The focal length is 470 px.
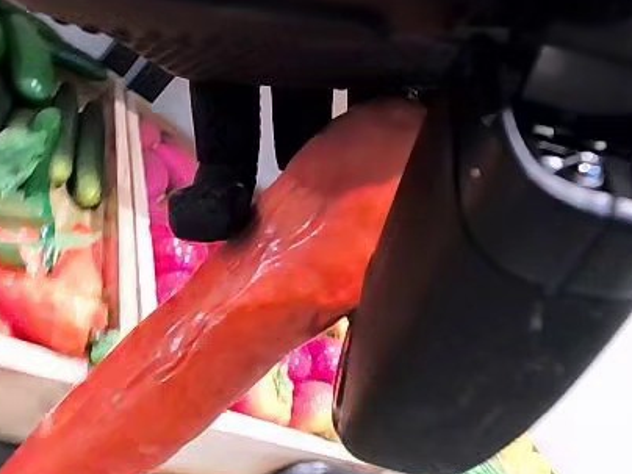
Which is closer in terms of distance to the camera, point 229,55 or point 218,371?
point 229,55

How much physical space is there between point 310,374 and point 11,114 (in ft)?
1.32

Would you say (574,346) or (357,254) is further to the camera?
(357,254)

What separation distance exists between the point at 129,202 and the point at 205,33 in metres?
0.47

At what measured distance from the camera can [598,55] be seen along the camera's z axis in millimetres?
50

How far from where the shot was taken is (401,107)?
104 millimetres

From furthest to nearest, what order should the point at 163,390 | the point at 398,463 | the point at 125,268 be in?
the point at 125,268 > the point at 163,390 > the point at 398,463

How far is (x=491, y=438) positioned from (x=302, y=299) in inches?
1.81

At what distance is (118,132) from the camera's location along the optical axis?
593mm

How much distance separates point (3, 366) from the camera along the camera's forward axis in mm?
275

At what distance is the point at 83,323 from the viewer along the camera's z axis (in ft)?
1.05

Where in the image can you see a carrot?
(218,330)

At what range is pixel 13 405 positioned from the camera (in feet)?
0.95

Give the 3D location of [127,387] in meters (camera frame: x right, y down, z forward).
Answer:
(-0.047, 0.037, 0.126)

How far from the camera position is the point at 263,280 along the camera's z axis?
0.359 feet

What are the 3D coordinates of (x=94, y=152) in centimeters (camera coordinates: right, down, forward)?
(-24.4, -9.5, 54.2)

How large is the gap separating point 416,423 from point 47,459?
0.11 meters

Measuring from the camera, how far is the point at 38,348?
0.978ft
